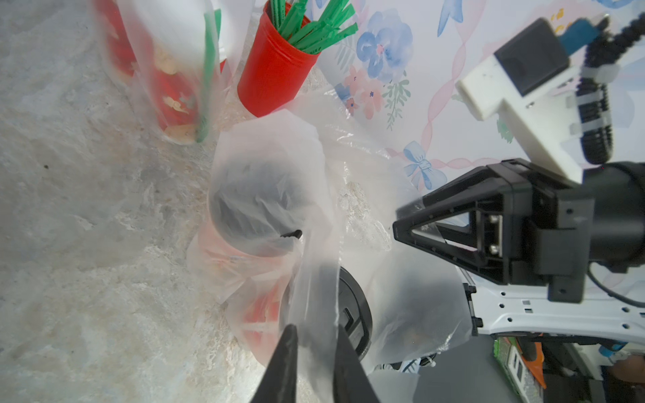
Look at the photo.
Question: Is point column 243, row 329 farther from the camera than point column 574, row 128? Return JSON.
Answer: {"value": true}

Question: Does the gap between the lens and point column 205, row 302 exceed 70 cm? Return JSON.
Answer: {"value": false}

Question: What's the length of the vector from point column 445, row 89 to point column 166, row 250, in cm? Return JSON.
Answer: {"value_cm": 62.6}

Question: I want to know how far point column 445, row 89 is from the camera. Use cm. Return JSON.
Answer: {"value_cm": 52.5}

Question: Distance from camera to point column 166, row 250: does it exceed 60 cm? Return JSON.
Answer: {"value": false}

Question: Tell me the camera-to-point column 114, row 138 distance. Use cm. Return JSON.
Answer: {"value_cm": 30.4}

